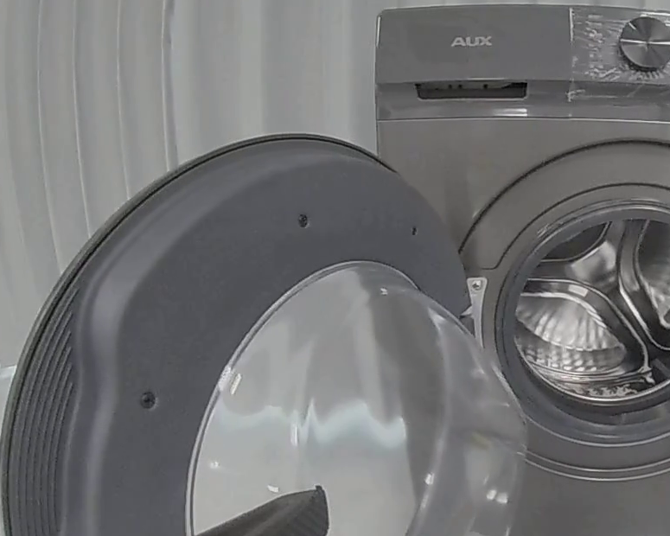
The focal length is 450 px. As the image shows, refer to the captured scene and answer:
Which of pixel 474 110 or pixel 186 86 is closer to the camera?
pixel 474 110

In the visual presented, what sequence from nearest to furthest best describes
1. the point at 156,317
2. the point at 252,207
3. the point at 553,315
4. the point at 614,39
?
the point at 156,317 < the point at 252,207 < the point at 614,39 < the point at 553,315

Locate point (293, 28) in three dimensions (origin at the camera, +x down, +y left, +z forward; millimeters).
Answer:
(-498, 116, 927)

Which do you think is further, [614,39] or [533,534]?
[533,534]

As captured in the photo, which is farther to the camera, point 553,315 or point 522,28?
point 553,315

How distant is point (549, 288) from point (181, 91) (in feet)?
3.07

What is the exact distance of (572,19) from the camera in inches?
15.33

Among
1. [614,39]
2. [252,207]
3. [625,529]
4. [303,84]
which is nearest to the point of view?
[252,207]

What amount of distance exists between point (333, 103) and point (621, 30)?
648 millimetres

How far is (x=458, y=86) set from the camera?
0.46 metres

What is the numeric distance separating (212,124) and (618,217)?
2.988ft

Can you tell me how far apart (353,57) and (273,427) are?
824 mm

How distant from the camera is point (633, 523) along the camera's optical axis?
51.9 centimetres

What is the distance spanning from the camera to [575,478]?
53.4 centimetres

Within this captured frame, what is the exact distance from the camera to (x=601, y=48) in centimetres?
38.0

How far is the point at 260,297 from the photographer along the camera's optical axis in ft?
0.87

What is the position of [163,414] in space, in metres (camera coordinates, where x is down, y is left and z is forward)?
(0.068, 0.085, 0.221)

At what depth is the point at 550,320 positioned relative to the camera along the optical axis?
782mm

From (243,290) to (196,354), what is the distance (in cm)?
4.2

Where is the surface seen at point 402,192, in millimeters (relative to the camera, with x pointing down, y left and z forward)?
(-61, -52, 363)

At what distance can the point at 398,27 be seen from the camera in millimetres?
470

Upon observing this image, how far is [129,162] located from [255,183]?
1.08 metres

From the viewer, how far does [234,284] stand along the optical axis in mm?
250
